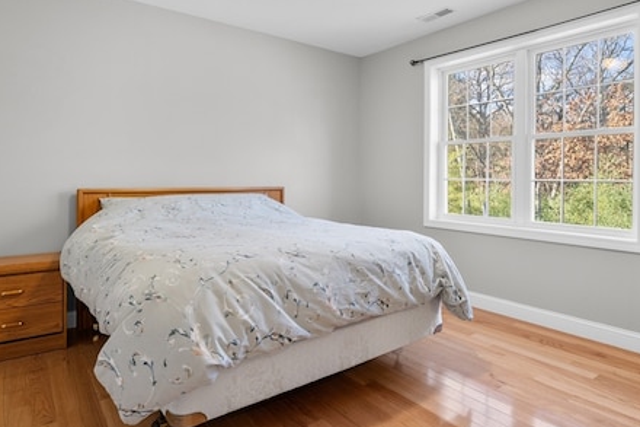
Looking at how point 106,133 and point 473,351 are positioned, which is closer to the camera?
point 473,351

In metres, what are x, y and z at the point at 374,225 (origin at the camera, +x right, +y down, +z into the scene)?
(0.60, 0.12, 4.47)

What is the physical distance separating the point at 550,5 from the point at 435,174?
167 cm

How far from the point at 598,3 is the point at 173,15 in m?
3.20

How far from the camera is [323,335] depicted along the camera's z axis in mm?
1968

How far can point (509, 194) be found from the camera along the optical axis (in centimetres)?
323

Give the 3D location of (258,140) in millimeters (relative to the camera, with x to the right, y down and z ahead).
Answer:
(-565, -695, 3982)

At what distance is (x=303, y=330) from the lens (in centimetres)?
183

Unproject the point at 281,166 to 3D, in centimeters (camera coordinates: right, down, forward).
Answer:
(-36, -47, 414)

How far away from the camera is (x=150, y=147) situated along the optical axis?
11.3ft

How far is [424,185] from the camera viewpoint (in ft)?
12.7

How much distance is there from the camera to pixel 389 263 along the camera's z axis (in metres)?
2.14

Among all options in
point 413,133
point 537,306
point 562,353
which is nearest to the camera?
point 562,353

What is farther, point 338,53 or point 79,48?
point 338,53

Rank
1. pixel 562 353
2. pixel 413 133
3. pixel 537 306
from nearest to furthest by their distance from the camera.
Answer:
pixel 562 353
pixel 537 306
pixel 413 133

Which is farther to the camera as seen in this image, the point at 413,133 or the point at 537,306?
the point at 413,133

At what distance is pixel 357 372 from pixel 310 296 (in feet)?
2.65

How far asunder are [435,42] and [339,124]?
1.33 m

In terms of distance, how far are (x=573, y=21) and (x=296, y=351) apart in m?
2.75

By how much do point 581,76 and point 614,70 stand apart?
22 cm

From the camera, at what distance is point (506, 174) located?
3247 mm

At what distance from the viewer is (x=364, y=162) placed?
460cm

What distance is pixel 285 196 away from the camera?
4209 mm
